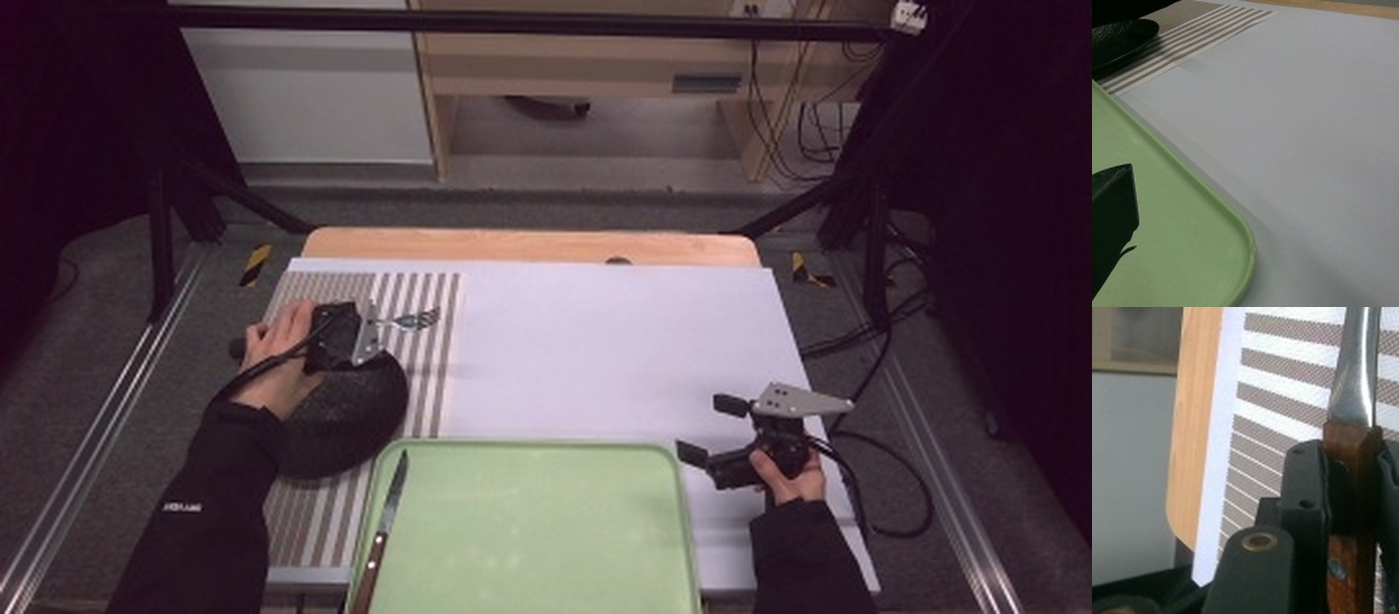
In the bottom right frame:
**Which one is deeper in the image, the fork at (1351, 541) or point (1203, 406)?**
Point (1203, 406)

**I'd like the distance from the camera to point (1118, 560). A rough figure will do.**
About 146 cm

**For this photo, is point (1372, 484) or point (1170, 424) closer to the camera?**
Point (1372, 484)

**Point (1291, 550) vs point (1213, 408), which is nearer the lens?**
Point (1291, 550)

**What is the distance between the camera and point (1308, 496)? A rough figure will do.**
About 8 cm

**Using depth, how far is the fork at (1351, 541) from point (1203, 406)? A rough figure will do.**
About 29 cm

